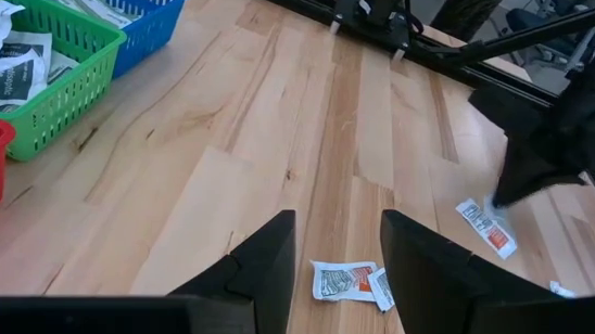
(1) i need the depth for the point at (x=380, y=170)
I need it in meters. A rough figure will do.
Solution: It's about 0.35 meters away.
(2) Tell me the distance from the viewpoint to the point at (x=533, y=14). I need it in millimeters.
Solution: Looks like 2527 millimeters.
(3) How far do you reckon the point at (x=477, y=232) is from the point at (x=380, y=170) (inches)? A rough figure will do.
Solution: About 4 inches.
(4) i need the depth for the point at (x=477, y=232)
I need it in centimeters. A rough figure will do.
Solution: It's about 33 centimeters away.
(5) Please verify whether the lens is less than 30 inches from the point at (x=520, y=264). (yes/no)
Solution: yes
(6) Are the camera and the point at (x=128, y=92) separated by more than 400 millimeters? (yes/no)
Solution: no
